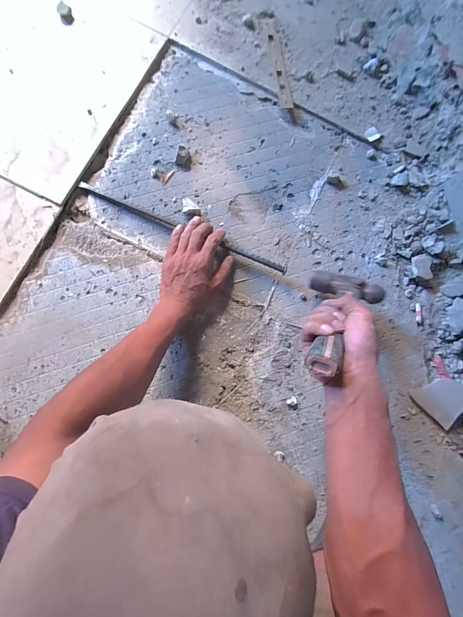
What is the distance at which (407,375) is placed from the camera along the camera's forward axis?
0.544 meters

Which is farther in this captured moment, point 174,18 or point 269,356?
point 174,18

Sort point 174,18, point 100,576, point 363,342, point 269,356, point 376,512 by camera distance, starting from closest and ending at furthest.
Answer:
1. point 100,576
2. point 376,512
3. point 363,342
4. point 269,356
5. point 174,18

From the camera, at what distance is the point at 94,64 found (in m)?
0.557

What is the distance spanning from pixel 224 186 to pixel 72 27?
411mm

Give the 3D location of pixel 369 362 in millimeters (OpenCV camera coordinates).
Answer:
(149, 58, 326)

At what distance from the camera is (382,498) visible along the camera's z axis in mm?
279

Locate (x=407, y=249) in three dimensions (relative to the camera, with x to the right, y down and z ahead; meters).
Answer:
(0.338, -0.112, 0.578)

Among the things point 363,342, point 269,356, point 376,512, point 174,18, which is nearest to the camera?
point 376,512

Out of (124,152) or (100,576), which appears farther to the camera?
(124,152)

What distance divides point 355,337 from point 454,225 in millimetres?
419

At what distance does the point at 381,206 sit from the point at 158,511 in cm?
63.8

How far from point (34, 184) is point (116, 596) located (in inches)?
23.62

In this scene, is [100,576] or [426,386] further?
[426,386]

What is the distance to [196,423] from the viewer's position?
0.455ft

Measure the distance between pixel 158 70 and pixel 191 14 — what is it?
133mm

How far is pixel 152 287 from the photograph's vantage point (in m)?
0.524

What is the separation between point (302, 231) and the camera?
563 millimetres

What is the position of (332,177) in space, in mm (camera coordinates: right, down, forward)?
(191, -248, 571)

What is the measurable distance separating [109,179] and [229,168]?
21.9 cm

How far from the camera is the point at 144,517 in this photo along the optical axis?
100 mm

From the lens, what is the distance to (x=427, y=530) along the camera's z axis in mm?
514

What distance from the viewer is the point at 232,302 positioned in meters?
0.535
